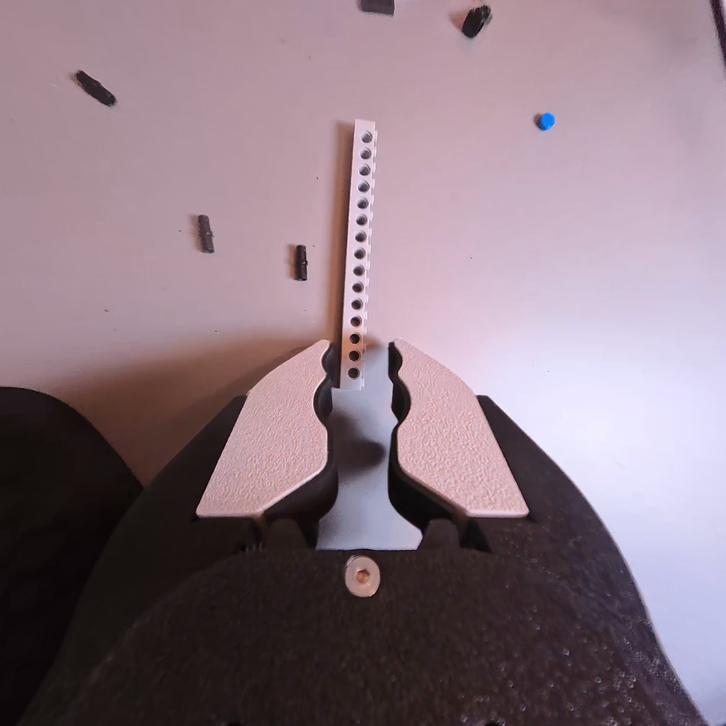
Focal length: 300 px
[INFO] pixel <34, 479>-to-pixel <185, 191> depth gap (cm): 3
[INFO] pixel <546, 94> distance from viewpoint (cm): 17
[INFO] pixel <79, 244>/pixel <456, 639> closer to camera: pixel <456, 639>
